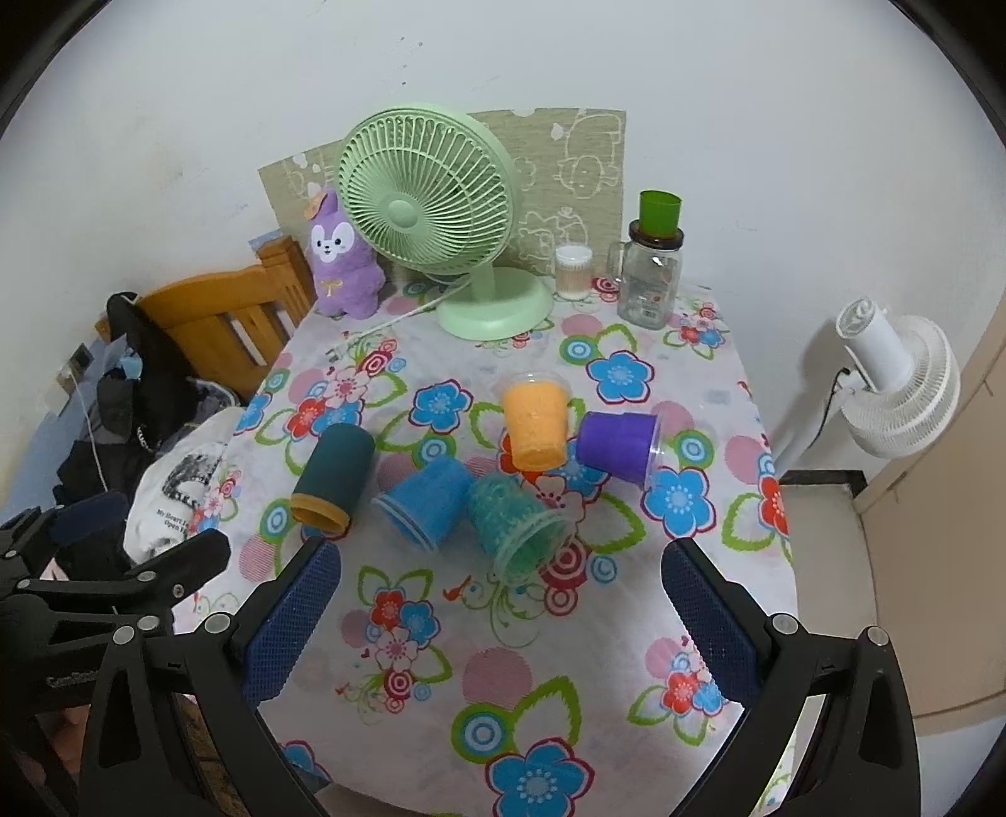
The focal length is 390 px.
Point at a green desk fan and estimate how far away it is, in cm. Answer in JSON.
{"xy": [427, 183], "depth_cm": 31.0}
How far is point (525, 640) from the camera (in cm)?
29.8
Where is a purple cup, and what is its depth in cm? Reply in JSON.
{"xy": [616, 444], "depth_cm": 34.1}
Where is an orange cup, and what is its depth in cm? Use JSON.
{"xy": [536, 398], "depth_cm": 37.3}
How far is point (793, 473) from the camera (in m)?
1.04
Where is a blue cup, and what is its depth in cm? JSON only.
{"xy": [424, 506], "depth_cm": 31.8}
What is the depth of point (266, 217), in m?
0.55
